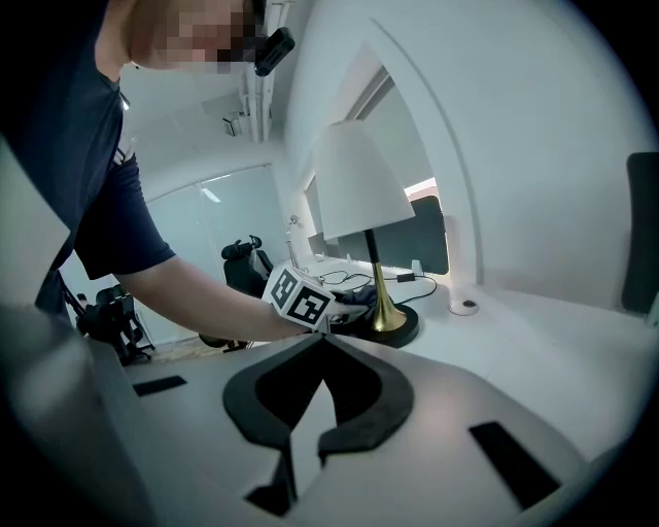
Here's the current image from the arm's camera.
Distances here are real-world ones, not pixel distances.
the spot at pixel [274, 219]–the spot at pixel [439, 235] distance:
2.29 metres.
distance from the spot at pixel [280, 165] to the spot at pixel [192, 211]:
1.57 metres.
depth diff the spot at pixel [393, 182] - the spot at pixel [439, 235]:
-0.19 metres.
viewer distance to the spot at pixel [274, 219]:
2.28 metres.
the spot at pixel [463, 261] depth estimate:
0.39 metres.
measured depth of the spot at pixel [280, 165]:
2.23 metres.
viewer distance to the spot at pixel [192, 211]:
1.86 metres.
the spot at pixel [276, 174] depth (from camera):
2.23 metres.
